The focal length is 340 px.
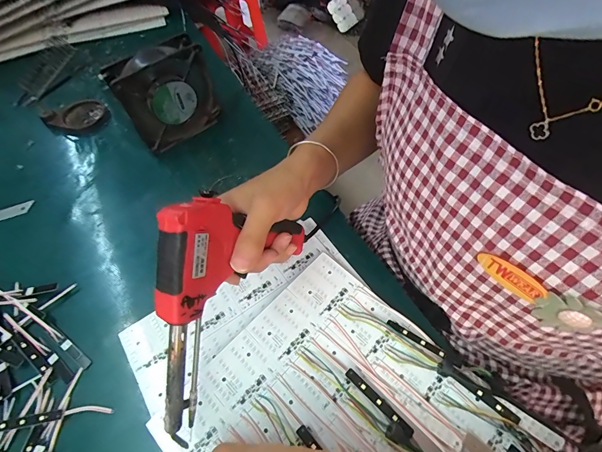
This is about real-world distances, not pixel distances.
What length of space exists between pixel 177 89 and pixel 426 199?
1.148 feet

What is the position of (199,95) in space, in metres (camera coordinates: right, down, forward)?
(-0.139, -0.179, 0.462)

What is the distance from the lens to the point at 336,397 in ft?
0.971

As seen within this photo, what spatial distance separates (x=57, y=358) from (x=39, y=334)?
0.035 m

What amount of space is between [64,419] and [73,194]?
0.280 meters

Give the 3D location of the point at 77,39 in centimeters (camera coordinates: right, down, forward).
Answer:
(-41.9, -35.1, 63.1)

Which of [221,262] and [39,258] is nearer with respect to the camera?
[221,262]

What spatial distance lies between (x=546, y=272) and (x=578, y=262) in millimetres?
17

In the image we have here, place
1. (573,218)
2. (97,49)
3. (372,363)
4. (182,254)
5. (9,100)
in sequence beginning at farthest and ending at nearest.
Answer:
(97,49) > (9,100) > (372,363) > (182,254) > (573,218)

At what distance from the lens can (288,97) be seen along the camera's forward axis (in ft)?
3.318

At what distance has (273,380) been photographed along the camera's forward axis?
0.305 metres

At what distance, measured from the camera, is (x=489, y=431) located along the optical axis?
279 mm

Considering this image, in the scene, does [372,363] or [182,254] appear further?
[372,363]

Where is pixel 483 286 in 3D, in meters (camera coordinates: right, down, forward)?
(0.124, 0.041, 0.227)

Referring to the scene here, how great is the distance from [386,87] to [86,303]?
376 millimetres

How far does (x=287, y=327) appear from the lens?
33.0 centimetres

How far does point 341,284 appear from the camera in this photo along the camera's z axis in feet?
1.147

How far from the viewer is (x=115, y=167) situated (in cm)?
47.3

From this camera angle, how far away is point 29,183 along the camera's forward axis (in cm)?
46.8

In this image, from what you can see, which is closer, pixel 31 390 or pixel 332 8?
pixel 31 390

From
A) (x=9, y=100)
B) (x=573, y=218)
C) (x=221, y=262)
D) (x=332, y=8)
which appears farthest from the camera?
(x=332, y=8)

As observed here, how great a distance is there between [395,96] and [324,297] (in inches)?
7.79

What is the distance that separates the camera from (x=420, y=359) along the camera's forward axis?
12.05 inches
